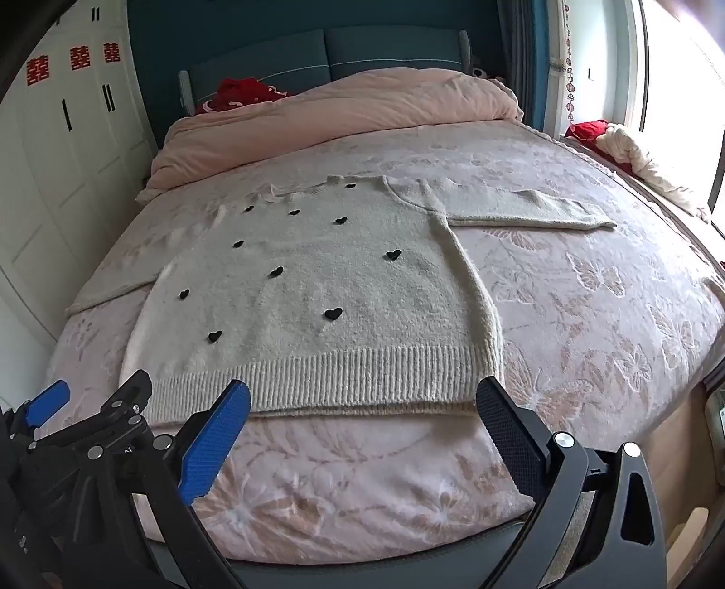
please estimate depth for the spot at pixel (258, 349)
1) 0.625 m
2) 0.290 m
2

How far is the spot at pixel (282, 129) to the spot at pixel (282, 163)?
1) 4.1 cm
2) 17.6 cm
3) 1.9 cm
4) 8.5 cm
2

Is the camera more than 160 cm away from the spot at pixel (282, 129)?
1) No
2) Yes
1

